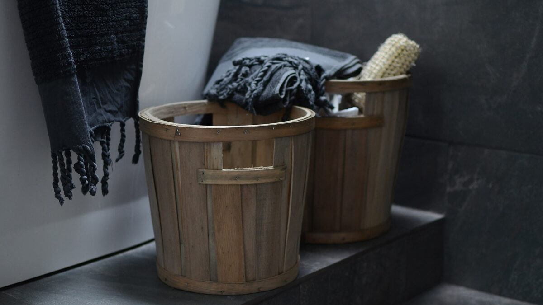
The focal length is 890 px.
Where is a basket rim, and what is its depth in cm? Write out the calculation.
Location: (217, 131)
Endpoints: (139, 121), (314, 127)
Size in the image = √((314 − 139)² + (127 − 121)²) = 175 px
Real size ≈ 27.7 cm
Depth = focal length × real size ÷ size in the image = 890 × 27.7 ÷ 175 = 140.9 cm
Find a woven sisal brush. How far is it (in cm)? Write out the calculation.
Location: (388, 62)
Endpoints: (350, 98), (412, 40)
Size in the image = √((412 − 350)² + (98 − 40)²) = 85 px
Real size ≈ 16.4 cm
Depth = focal length × real size ÷ size in the image = 890 × 16.4 ÷ 85 = 171.7 cm
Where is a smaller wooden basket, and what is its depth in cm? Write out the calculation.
Location: (226, 194)
Endpoints: (217, 104), (234, 292)
Size in the image = √((234 − 217)² + (292 − 104)²) = 189 px
Real size ≈ 30.8 cm
Depth = focal length × real size ÷ size in the image = 890 × 30.8 ÷ 189 = 145.0 cm
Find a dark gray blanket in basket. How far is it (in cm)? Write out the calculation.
Location: (277, 74)
Endpoints: (209, 80), (361, 68)
Size in the image = √((361 − 209)² + (80 − 68)²) = 152 px
Real size ≈ 27.8 cm
Depth = focal length × real size ÷ size in the image = 890 × 27.8 ÷ 152 = 162.8 cm
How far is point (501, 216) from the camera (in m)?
1.788
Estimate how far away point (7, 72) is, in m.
1.394
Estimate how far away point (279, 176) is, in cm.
142.7
